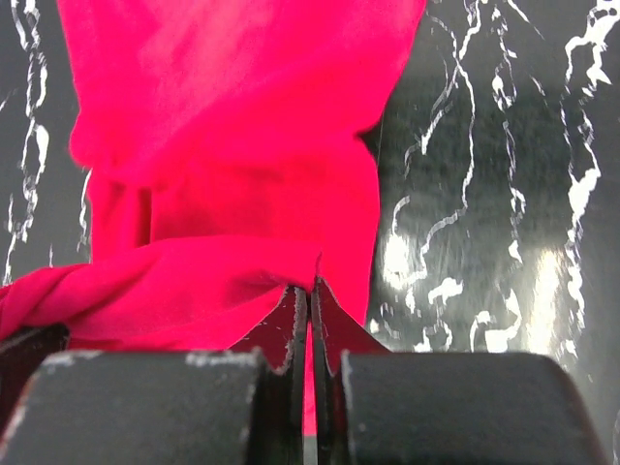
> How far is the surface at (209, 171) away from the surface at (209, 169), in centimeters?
0.2 cm
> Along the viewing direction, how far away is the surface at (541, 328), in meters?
0.243 m
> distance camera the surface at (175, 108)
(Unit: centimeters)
24.6 cm
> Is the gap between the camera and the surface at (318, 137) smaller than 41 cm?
yes
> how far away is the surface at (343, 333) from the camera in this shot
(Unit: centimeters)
9.0 cm
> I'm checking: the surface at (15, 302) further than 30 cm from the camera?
no
